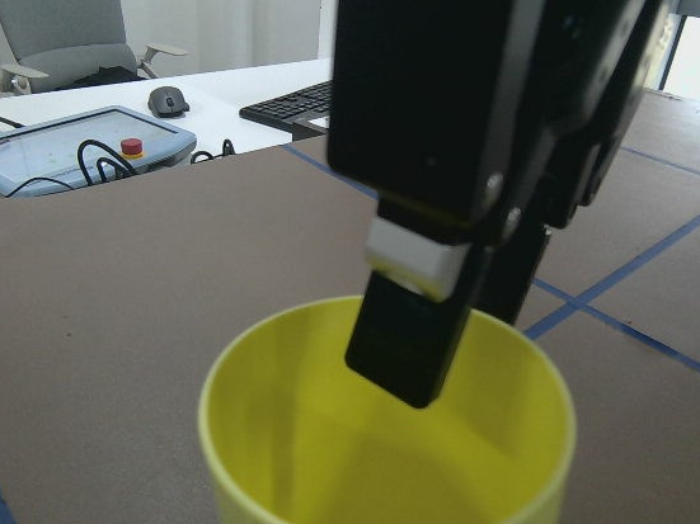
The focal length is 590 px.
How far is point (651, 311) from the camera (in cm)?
47.0
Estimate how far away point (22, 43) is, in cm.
188.2
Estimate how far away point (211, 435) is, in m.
0.119
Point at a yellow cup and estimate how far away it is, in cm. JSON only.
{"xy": [309, 445], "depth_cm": 15.2}
